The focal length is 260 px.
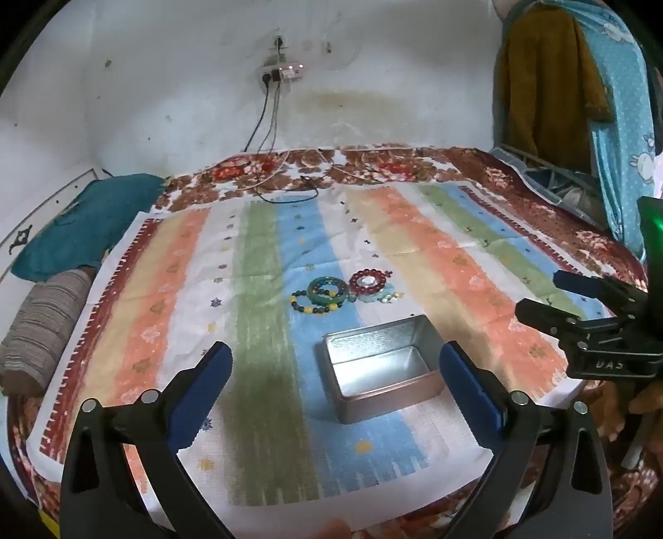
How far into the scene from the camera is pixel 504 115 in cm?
95.0

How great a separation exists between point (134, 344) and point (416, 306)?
0.49 metres

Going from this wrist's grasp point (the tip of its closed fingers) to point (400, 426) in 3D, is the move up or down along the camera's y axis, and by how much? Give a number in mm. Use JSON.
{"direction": "down", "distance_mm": 142}

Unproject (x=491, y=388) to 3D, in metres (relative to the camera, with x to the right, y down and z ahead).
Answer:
(0.054, 0.040, 0.070)

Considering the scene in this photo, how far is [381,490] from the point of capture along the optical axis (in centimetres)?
18.5

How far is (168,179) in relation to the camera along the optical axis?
862 millimetres

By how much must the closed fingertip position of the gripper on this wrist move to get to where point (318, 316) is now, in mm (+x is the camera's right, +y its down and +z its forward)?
(-27, 33, 272)

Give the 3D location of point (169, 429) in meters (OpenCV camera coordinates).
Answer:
(-0.050, 0.047, 0.054)

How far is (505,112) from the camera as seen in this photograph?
92.5 centimetres

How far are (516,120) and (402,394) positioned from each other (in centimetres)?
133.1

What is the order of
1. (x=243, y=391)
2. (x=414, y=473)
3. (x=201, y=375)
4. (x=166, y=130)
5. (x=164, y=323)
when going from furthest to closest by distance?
(x=166, y=130)
(x=164, y=323)
(x=243, y=391)
(x=414, y=473)
(x=201, y=375)

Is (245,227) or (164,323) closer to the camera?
(164,323)

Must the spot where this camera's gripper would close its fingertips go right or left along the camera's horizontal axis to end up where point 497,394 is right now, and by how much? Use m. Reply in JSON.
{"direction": "right", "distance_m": 0.055}

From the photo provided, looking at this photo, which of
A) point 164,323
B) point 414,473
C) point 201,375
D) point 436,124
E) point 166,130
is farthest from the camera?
point 436,124

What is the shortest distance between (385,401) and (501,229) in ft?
2.17

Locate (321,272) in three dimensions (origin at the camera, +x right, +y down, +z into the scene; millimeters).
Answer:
(-27, -2, 487)

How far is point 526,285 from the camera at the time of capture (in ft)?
1.47

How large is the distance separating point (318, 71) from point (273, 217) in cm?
68.2

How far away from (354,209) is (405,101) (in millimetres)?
695

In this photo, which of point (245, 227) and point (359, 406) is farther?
point (245, 227)

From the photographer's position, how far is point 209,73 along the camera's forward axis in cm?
68.5

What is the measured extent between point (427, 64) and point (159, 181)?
1285 mm

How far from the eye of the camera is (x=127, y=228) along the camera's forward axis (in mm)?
612

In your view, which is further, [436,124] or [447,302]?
[436,124]

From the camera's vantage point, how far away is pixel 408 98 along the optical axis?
0.92 meters

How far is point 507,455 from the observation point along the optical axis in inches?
1.76

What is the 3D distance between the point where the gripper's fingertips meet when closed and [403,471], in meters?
0.20
